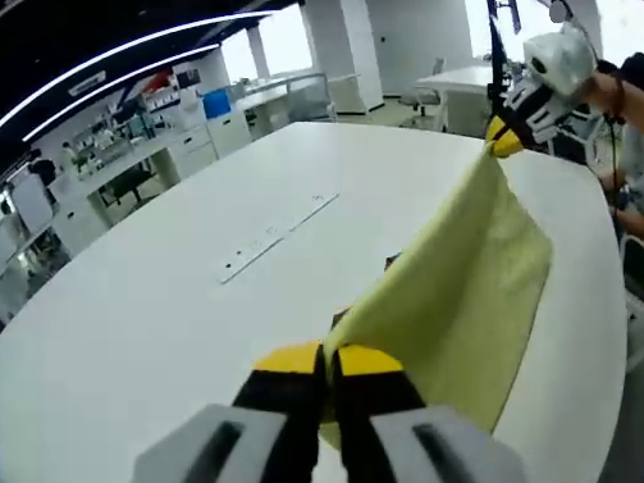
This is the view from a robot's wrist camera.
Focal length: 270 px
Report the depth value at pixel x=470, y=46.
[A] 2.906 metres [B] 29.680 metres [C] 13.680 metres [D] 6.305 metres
A
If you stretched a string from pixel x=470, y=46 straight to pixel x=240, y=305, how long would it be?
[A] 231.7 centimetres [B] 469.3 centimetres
B
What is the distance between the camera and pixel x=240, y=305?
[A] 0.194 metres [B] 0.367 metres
B
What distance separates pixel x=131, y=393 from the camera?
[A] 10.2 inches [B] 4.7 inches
A
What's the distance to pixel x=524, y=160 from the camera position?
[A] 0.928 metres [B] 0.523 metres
B
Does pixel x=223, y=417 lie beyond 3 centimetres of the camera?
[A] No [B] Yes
B
